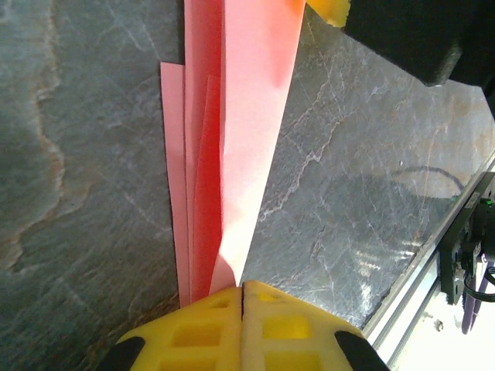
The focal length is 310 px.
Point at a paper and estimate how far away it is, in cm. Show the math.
Position in the image: (172, 73)
Opposite edges: (172, 64), (178, 284)
Span in pixels = √((178 - 172)² + (284 - 64)²) = 220 px
Actual span ≈ 6.0 cm
Depth = focal length × actual span / span in pixels = 310 × 6.0 / 220 = 8.5 cm
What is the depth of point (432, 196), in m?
0.24
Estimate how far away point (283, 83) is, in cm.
10.0
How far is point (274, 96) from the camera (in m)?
0.10
